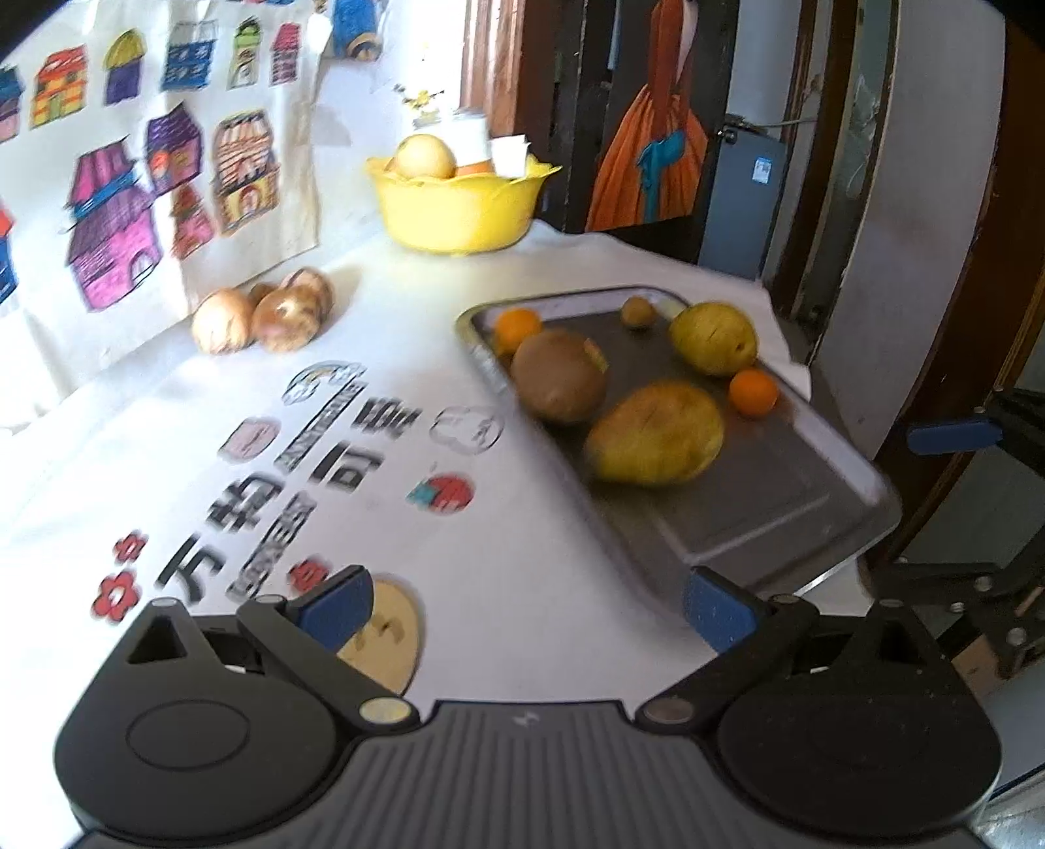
Would the brown kiwi @ [557, 377] be too wide for fingers opened to 2.8 in?

no

Toward which side of the frame must the brown kiwi @ [557, 377] be moved to get to the metal tray @ [771, 516]? Say left or right.

right

For the small brown fruit @ [637, 312] to reach the white cloth @ [523, 497], which depth direction relative to the camera is needed: farther or closer?

closer

Is the white cloth @ [523, 497] supposed to come closer to the camera or go farther from the camera to get to the yellow bowl @ [458, 209]?

farther

Hey, how would you shift the white cloth @ [523, 497] so it ends up where the metal tray @ [771, 516] is? Use the camera's left/right, up/down and forward/back.

5.3 in to the right, 0.5 in down, 0.2 in back

